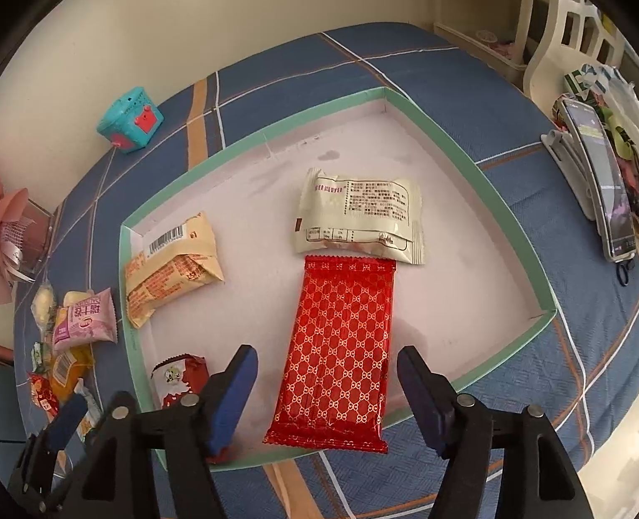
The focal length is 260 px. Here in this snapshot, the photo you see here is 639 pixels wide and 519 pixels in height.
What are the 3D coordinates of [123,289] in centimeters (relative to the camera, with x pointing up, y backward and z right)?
(-2.2, -17.6, -17.2)

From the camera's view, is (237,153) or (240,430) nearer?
(240,430)

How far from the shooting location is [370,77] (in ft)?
0.813

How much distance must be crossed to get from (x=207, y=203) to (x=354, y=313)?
169mm

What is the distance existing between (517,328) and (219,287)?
8.55 inches

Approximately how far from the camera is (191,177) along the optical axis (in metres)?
0.207

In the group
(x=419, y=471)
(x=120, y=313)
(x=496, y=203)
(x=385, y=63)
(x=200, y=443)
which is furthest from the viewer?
(x=385, y=63)

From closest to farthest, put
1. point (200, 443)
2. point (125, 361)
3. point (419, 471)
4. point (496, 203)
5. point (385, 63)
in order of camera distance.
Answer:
point (200, 443)
point (419, 471)
point (496, 203)
point (125, 361)
point (385, 63)

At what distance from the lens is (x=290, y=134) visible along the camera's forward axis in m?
0.213

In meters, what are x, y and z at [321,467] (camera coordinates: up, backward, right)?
(-0.134, -0.127, 0.001)

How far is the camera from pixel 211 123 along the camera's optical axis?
0.267 metres

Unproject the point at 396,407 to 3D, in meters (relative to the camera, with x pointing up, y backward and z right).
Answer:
(-0.089, -0.132, 0.046)

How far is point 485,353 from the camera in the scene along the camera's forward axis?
13.2 cm

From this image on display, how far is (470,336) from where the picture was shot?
0.138 m

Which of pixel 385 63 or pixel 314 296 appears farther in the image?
pixel 385 63

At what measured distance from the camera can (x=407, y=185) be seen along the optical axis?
0.562 ft

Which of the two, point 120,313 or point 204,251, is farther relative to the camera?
point 120,313

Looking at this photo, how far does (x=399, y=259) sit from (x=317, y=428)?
11.0cm

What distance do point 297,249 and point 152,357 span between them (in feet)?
0.508

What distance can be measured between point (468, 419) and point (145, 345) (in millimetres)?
227

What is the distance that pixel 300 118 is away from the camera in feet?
0.667

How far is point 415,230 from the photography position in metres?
0.165

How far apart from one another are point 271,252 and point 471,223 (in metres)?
0.149
